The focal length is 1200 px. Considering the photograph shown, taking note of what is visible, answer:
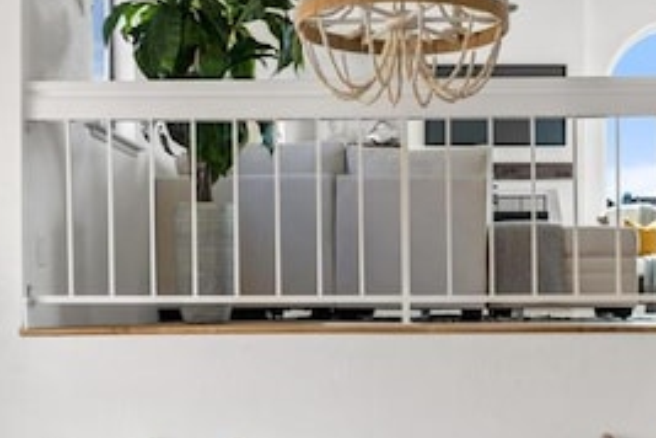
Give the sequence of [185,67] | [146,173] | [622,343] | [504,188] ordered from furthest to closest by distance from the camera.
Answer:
[504,188] > [146,173] > [185,67] > [622,343]

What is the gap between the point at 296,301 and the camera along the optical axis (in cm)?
396

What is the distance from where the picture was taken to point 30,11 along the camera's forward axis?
13.9ft

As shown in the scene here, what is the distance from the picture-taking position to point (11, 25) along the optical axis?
4.13 metres

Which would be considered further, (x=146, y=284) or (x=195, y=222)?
(x=146, y=284)

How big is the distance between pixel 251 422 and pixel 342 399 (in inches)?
12.3

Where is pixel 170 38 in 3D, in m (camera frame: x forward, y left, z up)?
(4.59, 0.58, 0.67)

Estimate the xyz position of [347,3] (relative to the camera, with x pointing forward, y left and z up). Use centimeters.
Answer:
(263, -4, 46)

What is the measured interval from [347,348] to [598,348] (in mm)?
831

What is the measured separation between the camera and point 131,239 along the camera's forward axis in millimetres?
5429

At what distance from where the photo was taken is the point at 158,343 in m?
4.00

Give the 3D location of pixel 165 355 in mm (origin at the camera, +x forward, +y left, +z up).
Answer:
(3995, 536, -455)

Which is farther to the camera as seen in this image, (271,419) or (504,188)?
(504,188)

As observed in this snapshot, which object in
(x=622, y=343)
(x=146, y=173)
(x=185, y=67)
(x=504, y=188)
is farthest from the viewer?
(x=504, y=188)

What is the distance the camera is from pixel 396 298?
3981 millimetres

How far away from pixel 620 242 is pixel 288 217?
4.15 feet

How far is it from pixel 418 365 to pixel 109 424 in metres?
1.05

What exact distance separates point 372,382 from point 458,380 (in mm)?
286

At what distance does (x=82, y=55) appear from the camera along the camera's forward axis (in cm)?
483

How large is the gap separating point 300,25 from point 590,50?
8698 millimetres

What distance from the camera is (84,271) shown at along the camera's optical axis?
185 inches

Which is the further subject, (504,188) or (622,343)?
(504,188)

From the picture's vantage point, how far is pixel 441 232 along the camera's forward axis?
4.49 m
